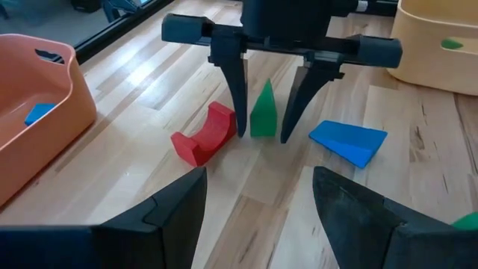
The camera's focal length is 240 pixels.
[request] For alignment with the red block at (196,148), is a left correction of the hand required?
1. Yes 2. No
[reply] 1
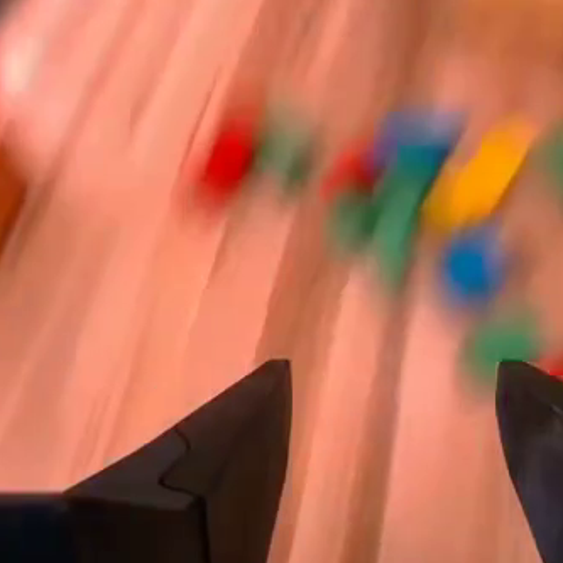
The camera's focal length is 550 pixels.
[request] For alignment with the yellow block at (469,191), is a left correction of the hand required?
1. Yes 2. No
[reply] 2
